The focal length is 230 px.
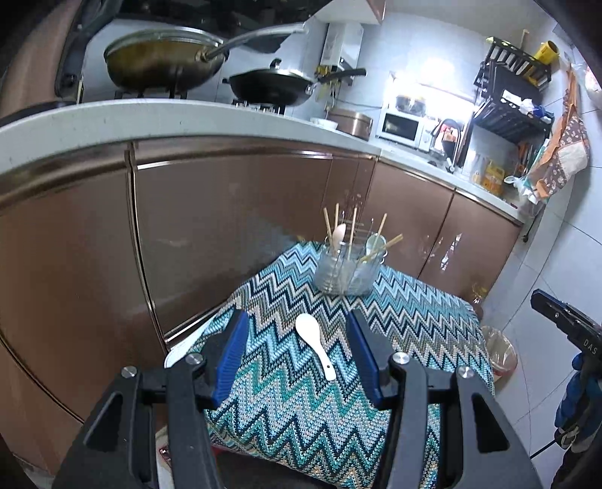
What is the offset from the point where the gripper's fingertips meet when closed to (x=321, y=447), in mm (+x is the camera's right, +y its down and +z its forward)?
(30, 215, 89)

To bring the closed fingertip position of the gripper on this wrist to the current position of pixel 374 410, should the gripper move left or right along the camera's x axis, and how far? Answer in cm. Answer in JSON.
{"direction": "right", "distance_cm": 11.5}

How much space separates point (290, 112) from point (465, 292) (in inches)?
58.55

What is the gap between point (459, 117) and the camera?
116.4 centimetres

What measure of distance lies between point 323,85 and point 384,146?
0.651 metres

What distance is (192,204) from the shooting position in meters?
0.311

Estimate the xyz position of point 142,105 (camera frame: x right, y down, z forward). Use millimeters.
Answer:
(-170, -162, 170)

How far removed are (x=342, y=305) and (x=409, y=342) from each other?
169mm

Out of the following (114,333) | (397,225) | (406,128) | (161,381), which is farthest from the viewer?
(406,128)

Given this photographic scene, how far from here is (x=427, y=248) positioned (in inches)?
44.52

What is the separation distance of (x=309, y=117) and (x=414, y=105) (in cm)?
80.2

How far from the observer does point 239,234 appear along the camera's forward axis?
437mm

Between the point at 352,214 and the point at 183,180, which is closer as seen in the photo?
the point at 183,180

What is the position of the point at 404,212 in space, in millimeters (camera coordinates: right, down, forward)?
(576, -222, 1144)

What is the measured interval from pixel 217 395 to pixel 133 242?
268mm

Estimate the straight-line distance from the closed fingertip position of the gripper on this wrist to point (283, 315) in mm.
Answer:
310

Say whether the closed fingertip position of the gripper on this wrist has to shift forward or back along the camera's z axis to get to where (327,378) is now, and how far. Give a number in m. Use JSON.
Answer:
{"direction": "forward", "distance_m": 0.188}

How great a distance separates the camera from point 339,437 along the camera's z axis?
23.5 centimetres

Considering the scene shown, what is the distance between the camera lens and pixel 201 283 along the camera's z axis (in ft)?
1.314

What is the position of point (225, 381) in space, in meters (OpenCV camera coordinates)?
(-0.028, 0.049, 0.076)

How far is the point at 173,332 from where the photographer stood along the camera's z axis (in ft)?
1.232

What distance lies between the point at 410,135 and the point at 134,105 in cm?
172.4

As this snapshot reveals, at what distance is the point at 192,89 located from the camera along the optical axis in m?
0.449

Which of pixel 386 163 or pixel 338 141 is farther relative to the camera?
pixel 386 163

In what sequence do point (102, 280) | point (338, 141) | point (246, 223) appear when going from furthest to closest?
1. point (338, 141)
2. point (246, 223)
3. point (102, 280)

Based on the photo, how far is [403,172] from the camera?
42.13 inches

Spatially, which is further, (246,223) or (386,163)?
(386,163)
